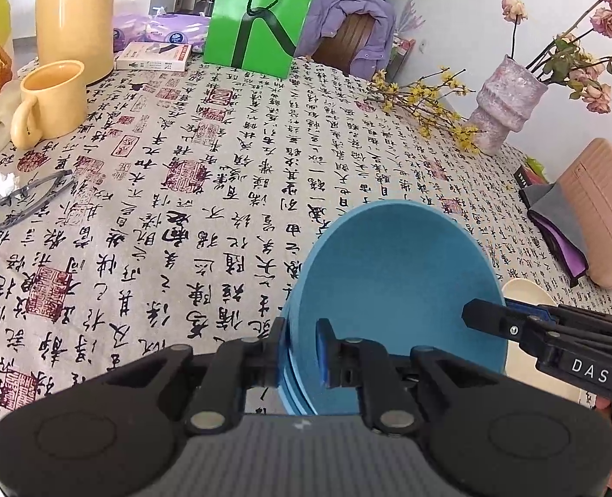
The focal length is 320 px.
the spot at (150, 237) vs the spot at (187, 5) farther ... the spot at (187, 5)
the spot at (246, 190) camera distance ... 0.35 meters
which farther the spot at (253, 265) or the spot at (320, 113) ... the spot at (320, 113)
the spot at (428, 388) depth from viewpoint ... 0.08 meters
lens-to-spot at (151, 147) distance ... 0.35 meters
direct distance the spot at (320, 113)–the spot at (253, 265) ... 0.33 meters
